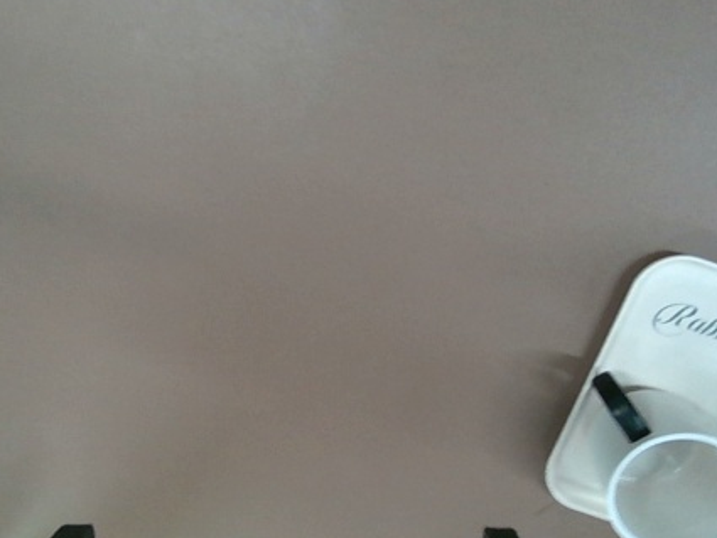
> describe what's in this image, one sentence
A wrist-camera view of a mostly bare brownish-grey surface, with a white mug on a white tray with script lettering at the lower right and two dark tips at the bottom edge.
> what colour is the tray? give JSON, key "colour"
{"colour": "white"}
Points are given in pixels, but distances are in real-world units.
> distance the point at (670,486) and the point at (535,122)
Reply in plain English.
In the real scene, the point at (670,486) and the point at (535,122) are separated by 12.1 inches, point to point.
> dist the cup at (684,494) to the point at (528,387)? Reply in plain English.
A straight line from the cup at (684,494) to the point at (528,387) would be 5.6 inches long.
> Given 30 inches, is the cup at (684,494) nearer the camera than that? Return a boolean.
True
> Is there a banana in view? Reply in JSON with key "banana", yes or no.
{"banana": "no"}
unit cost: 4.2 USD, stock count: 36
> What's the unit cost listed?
4.2 USD
